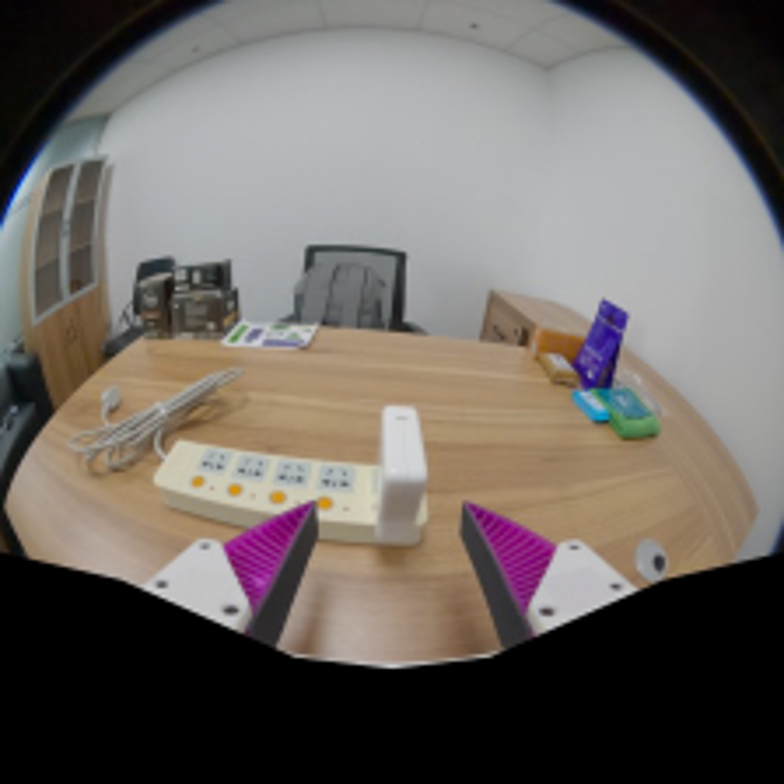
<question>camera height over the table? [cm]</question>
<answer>24.5</answer>
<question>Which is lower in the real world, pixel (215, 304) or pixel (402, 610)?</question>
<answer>pixel (402, 610)</answer>
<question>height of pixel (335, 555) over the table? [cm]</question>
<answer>0.0</answer>
